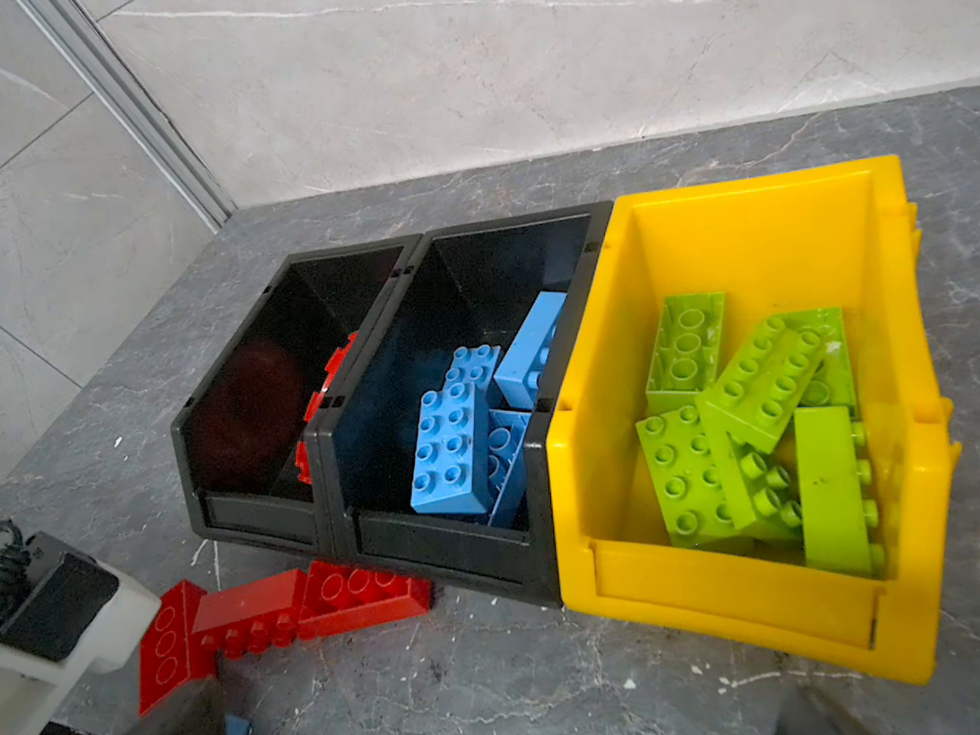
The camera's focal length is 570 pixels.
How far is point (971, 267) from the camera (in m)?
0.277
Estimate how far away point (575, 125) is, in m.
0.515
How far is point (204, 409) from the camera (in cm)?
34.0
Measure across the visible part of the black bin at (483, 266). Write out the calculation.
Real span ≈ 17.8 cm
Opposite edges: (427, 576), (473, 224)
Apparent span = √((473 - 427)² + (576 - 224)²) = 355 px
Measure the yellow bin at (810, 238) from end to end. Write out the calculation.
Real span ≈ 18.2 cm
Opposite edges: (731, 638), (785, 174)
Apparent span = √((785 - 731)² + (638 - 174)²) = 467 px
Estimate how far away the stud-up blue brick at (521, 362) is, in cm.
32.6
